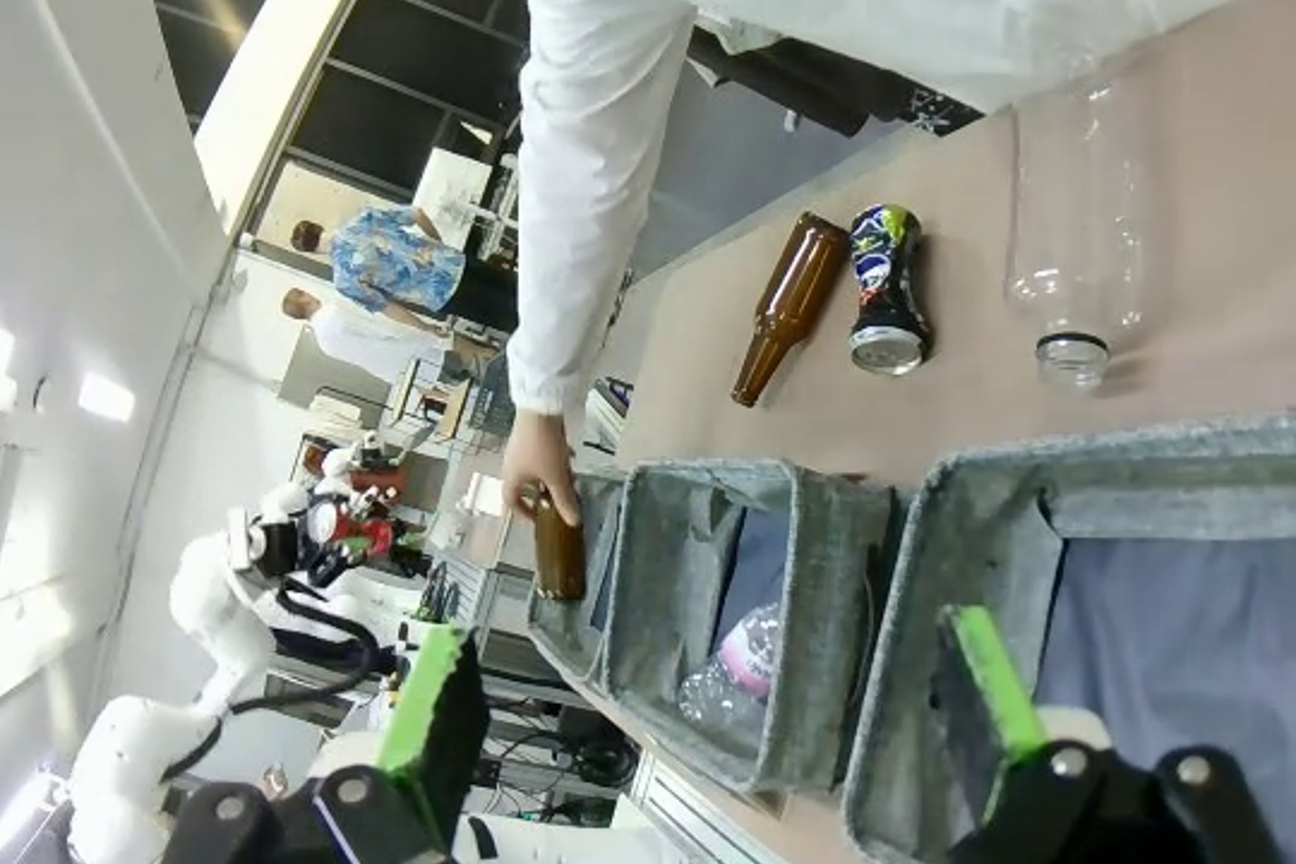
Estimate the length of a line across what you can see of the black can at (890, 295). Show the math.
Physical size: about 13.4 cm
Endpoints: (890, 205), (890, 373)
Size in pixels = 373 - 205 = 168 px
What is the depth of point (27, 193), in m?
2.235
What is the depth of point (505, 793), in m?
2.230
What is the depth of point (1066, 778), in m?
0.090
